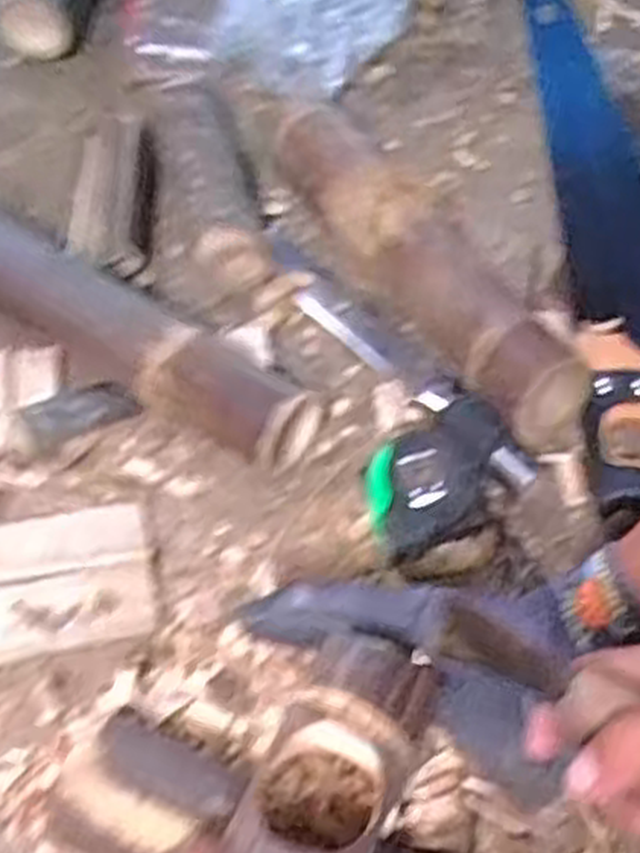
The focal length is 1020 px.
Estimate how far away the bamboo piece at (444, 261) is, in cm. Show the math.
Edges: (277, 108), (580, 442)
Real size ≈ 34.0 cm
Size in pixels = √((580 - 277)² + (442 - 108)²) = 451 px
Depth = focal length × real size / size in pixels = 1020 × 34.0 / 451 = 76.9 cm
